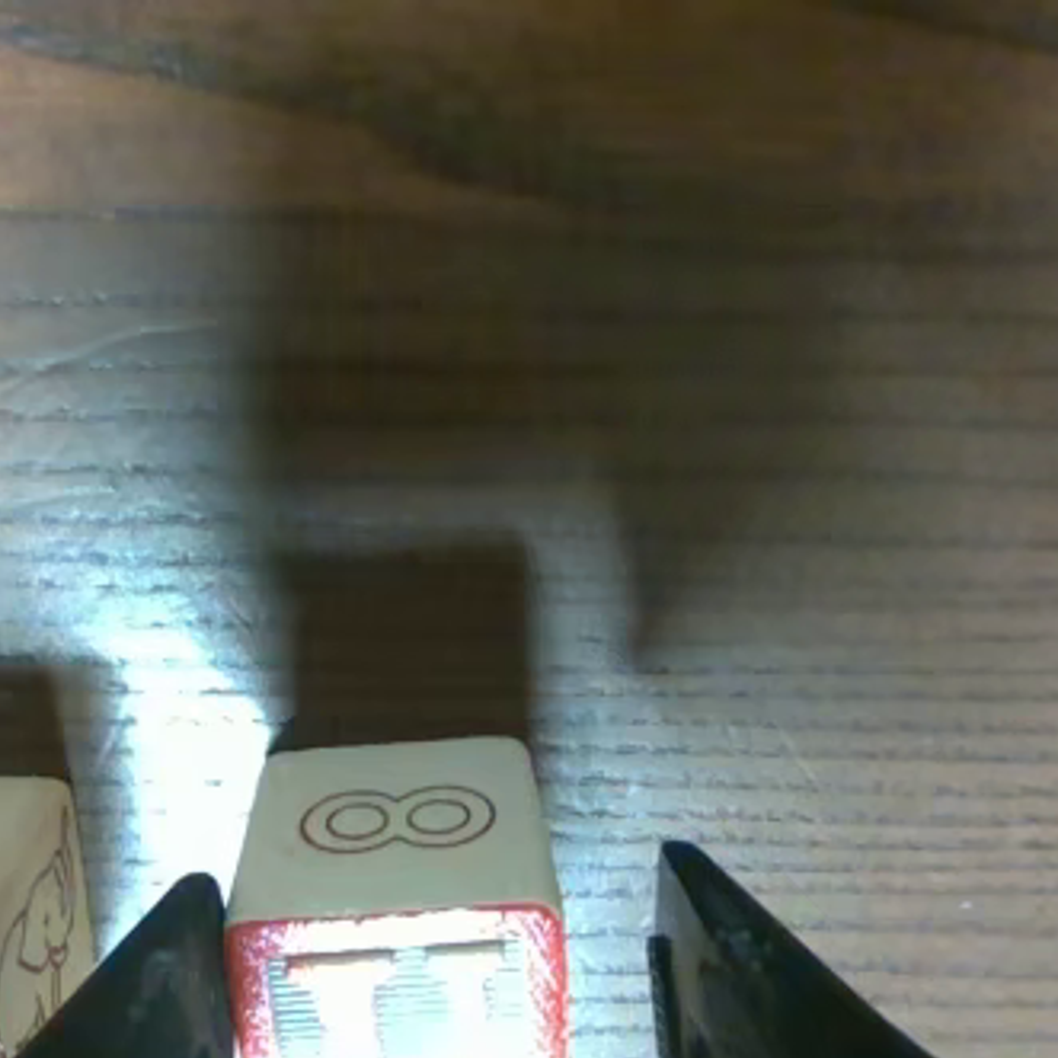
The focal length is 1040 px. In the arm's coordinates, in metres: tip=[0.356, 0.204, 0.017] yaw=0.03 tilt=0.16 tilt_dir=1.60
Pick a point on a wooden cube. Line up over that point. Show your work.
Wooden cube: pixel (397, 909)
Spot straight below the gripper: (409, 951)
Error right in the image ≈ -0.001 m
Error up in the image ≈ 0.006 m
Image right, in the arm's axes = (cos(yaw), sin(yaw)) = (cos(0.03), sin(0.03)) = (1.000, 0.030)
Image up, in the arm's axes = (-sin(yaw), cos(yaw)) = (-0.030, 1.000)
Move = error right · image right + error up · image up = -0.001 · (1.000, 0.030) + 0.006 · (-0.030, 1.000) = (-0.001, 0.006) m
Target = tip + move = (0.356, 0.204) + (-0.001, 0.006) = (0.355, 0.210) m
Distance to move = √((-0.001)² + 0.006²) = 0.006 m
Lined up before moving (within 0.02 m)? 0.006 < 0.02, so yes
